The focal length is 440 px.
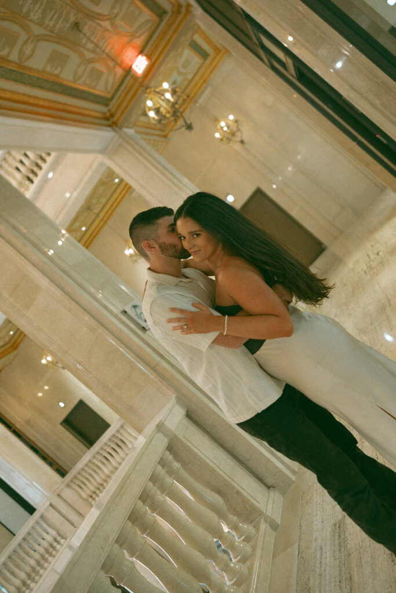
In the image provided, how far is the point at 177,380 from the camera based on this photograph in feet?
10.9

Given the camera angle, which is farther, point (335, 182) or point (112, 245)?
point (112, 245)

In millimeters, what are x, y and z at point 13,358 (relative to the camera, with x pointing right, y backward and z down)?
(-3657, -8758, 1236)

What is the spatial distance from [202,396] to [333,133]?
4066 mm

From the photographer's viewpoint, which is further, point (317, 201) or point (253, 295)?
point (317, 201)

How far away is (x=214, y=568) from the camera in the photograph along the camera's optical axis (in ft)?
8.36

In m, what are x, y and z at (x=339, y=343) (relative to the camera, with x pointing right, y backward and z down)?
(0.53, -1.66, 0.18)

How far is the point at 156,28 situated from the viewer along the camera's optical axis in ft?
19.7

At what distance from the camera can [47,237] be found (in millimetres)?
3680

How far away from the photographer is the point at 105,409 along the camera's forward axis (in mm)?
8438

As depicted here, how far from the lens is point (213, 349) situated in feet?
5.65

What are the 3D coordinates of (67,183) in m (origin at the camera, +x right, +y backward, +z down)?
(-2.09, -7.06, -1.81)

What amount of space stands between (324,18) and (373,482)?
248 cm

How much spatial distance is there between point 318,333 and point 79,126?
479 centimetres

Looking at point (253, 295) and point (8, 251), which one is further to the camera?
point (8, 251)

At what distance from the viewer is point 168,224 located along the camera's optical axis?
1.82m

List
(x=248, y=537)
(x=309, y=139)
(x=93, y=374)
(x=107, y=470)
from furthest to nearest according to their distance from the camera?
(x=309, y=139), (x=107, y=470), (x=93, y=374), (x=248, y=537)

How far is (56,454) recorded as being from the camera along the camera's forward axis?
828cm

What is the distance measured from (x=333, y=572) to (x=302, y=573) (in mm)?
283

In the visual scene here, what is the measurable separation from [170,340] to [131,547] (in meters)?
1.24

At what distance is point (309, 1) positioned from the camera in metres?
2.52

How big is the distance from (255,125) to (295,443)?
23.2 feet

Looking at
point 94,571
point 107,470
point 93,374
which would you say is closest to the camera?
point 94,571
